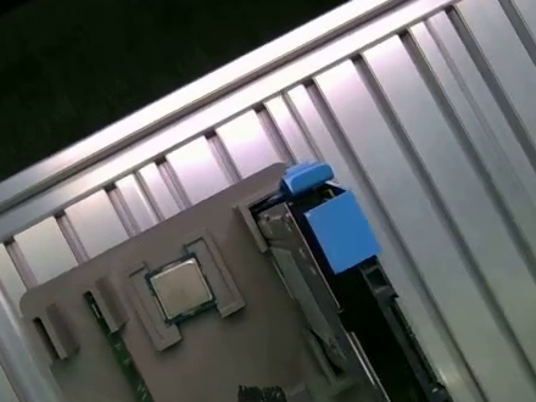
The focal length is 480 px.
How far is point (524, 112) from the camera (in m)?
0.344
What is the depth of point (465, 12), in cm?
34.8
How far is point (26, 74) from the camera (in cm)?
113.8
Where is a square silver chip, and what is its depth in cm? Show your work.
Pixel: (180, 288)
Endpoints: (158, 299), (205, 279)
Apparent size = sqrt((205 - 158)^2 + (299 - 279)^2) = 51 px
True size ≈ 3.3 cm
Depth = focal length * true size / apparent size = 480 * 3.3 / 51 = 31.1 cm
